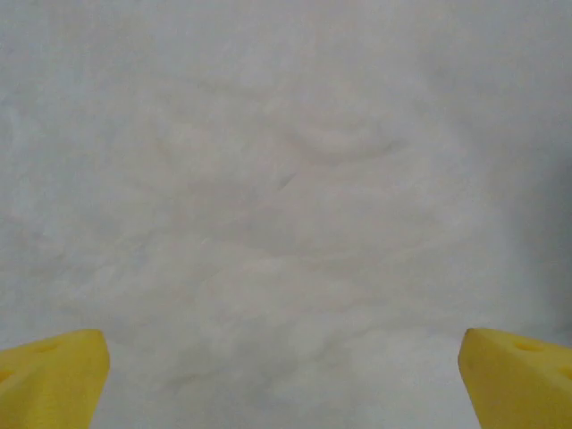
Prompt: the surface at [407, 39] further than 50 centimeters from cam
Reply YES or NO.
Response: NO.

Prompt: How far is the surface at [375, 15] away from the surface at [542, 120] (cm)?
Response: About 14.3 centimeters.

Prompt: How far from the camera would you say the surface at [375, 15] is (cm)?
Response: About 27.0 centimeters.

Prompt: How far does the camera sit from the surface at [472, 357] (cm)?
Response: About 8.8 centimeters.

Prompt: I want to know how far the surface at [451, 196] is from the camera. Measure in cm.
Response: About 22.0 centimeters.

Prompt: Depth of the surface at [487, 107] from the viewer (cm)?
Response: About 24.5 centimeters.

